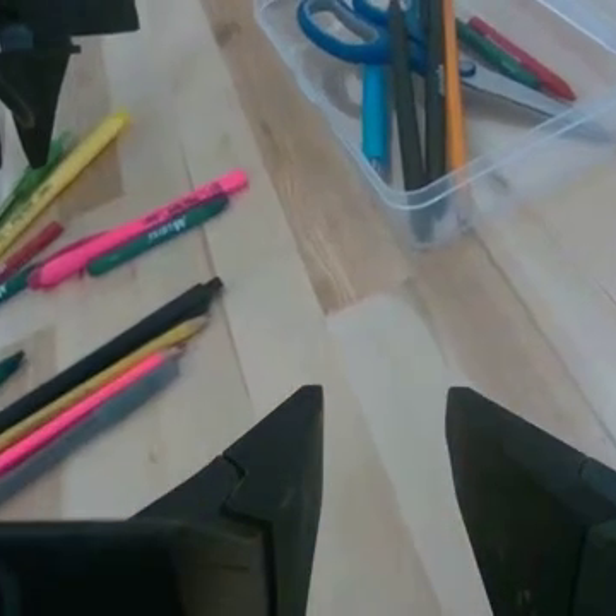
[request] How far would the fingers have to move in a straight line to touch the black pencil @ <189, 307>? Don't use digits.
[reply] Nineteen centimetres
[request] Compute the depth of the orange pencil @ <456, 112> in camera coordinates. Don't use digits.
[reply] Twenty-seven centimetres
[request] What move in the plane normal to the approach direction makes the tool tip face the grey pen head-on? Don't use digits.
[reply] Eleven centimetres to the left, eight centimetres down
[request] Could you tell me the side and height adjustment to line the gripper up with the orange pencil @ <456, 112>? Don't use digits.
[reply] Five centimetres to the right, five centimetres up
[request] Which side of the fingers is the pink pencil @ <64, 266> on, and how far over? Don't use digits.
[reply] Sixteen centimetres to the left
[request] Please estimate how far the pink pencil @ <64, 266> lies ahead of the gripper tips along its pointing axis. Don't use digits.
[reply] Twenty-one centimetres
